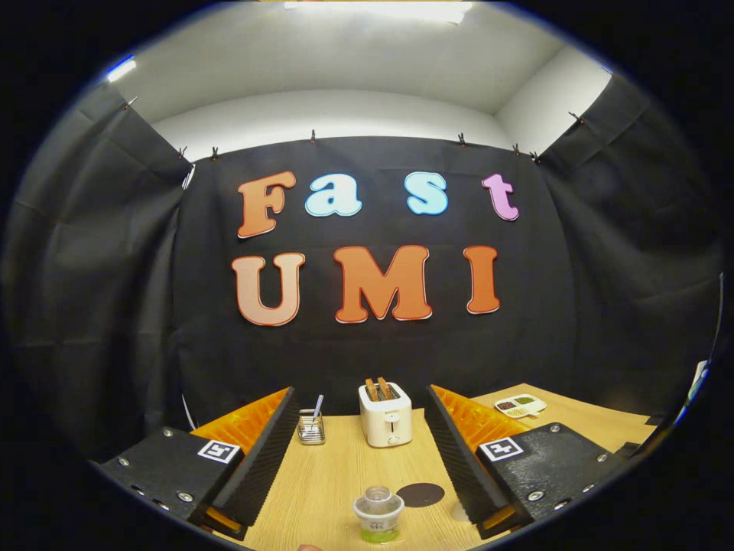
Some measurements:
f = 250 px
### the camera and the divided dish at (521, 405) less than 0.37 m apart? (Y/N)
N

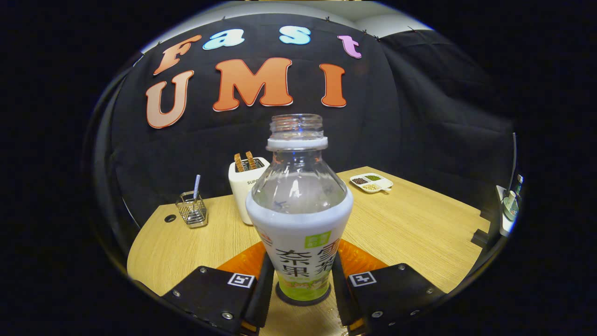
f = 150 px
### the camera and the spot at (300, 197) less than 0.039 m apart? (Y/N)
N

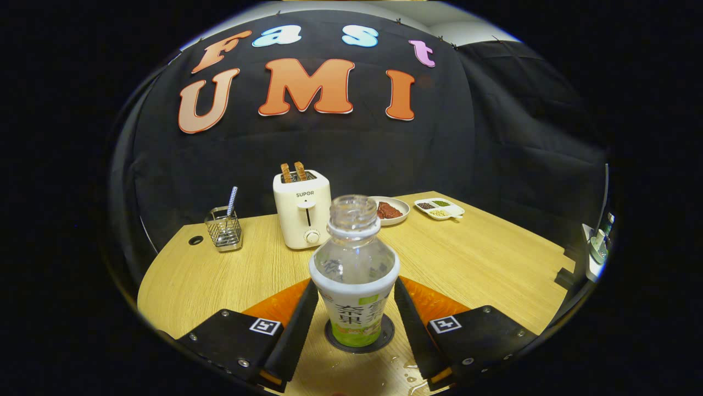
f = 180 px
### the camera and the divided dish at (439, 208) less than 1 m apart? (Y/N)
Y

